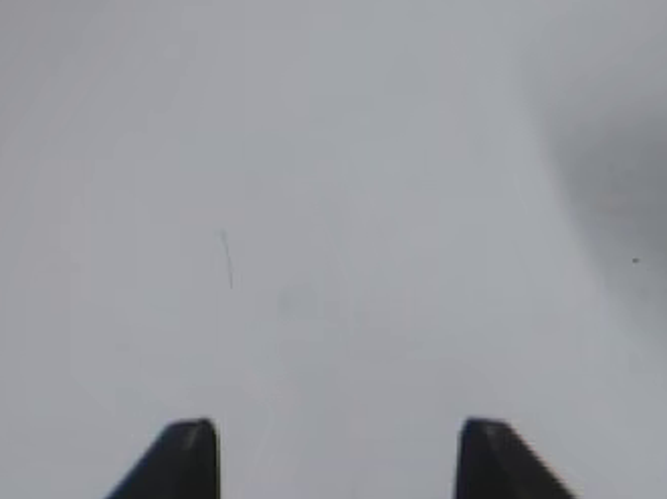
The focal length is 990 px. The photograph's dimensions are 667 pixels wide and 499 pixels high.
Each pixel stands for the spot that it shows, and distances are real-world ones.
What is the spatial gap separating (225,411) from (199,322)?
0.166ft

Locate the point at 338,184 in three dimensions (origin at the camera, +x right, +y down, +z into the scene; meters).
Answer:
(0.003, -0.034, 0.514)

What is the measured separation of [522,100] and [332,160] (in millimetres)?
113

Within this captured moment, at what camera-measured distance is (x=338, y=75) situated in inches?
22.59

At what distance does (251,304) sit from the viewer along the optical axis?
464 millimetres

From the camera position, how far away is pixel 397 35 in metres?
0.59

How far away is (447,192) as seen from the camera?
506 millimetres

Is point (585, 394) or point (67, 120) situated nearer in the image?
point (585, 394)

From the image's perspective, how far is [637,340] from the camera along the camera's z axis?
17.32 inches

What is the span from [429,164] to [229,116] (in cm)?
11.8

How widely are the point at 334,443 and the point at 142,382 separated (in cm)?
9.1

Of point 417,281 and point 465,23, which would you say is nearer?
point 417,281

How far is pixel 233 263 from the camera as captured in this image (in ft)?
1.58

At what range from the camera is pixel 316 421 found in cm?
42.0

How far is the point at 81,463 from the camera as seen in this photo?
413 mm

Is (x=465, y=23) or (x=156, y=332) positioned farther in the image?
(x=465, y=23)

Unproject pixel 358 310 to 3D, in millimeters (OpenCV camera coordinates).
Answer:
(12, 28, 459)

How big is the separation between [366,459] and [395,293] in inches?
3.45

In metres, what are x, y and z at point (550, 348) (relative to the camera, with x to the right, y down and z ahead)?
(0.095, 0.043, 0.439)

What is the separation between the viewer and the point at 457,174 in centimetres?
51.4

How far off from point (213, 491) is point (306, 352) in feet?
1.09
